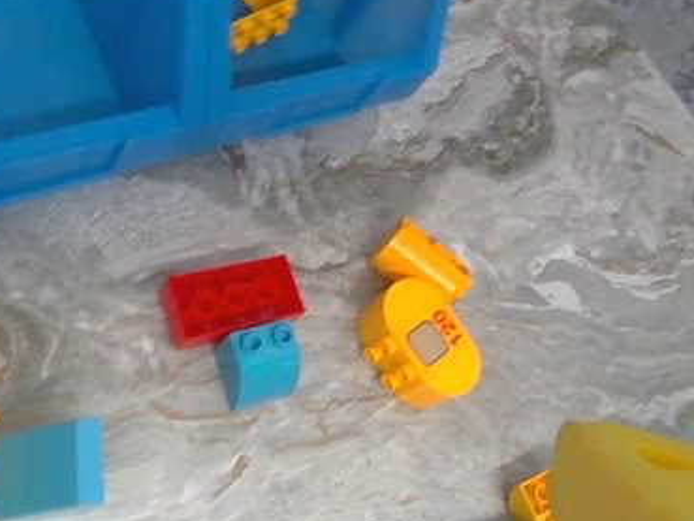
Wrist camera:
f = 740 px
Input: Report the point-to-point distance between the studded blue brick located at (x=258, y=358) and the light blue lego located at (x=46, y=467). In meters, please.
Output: 0.103
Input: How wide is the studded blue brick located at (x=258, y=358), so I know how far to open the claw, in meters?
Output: 0.038
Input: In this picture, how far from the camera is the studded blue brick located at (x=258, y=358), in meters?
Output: 0.337
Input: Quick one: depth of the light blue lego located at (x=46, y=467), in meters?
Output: 0.280
